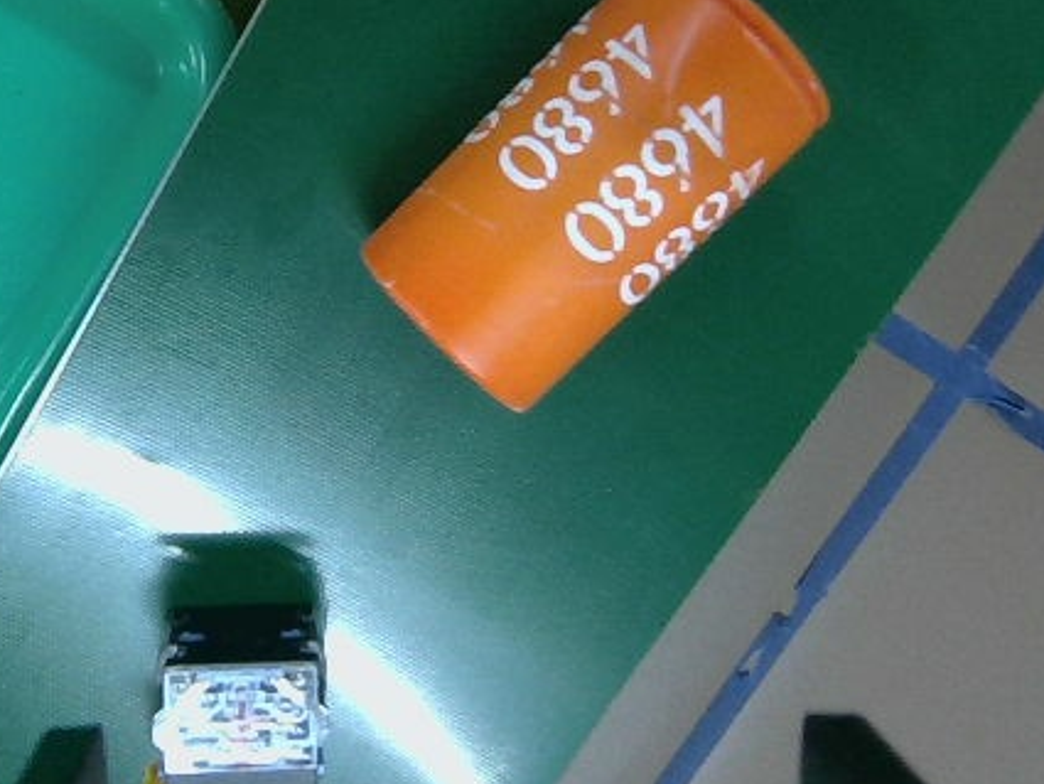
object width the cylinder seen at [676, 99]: 0.044 meters
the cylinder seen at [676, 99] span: 0.081 meters
